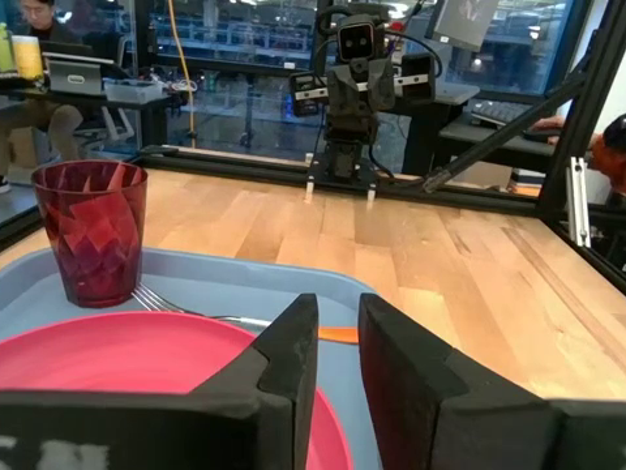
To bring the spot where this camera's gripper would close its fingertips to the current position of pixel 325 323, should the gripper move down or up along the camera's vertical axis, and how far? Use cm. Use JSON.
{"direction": "down", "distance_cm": 5.9}

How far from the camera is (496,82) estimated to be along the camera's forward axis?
339.1cm

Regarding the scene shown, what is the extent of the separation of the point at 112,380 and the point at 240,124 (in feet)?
11.374

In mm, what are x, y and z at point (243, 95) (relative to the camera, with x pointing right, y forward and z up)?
(-578, 3469, 1144)

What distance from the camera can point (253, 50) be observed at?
3.303 metres

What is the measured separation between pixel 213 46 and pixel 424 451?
367.1 cm

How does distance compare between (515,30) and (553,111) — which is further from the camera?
(515,30)

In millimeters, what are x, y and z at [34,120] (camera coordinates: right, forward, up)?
(-1835, 2697, 752)

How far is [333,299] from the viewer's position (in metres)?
0.417

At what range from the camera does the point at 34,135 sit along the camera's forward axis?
279.4cm

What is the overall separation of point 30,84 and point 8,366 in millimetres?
2200

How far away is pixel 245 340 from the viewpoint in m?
0.290

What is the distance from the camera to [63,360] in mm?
273

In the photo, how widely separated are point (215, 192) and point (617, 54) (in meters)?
0.629

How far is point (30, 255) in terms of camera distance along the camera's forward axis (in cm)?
38.5

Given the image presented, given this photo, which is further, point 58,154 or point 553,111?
point 58,154

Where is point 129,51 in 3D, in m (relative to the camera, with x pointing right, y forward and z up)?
(-1.352, 3.055, 1.350)

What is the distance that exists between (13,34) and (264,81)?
1739mm

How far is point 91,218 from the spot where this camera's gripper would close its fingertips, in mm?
281

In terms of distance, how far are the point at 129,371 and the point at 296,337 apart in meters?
0.245

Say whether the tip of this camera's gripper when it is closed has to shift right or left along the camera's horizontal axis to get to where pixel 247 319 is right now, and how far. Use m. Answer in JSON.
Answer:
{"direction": "left", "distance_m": 0.064}

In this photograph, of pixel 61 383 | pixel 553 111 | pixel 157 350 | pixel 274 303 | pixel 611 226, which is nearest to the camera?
pixel 61 383

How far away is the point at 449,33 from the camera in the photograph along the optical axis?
42.90 inches

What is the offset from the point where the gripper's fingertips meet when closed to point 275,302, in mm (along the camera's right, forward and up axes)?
(-42, 295, -44)

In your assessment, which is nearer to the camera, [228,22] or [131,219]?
[131,219]

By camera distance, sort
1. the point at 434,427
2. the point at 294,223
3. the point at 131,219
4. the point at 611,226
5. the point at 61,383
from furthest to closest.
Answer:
the point at 611,226, the point at 294,223, the point at 131,219, the point at 61,383, the point at 434,427

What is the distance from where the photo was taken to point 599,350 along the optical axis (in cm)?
39.9
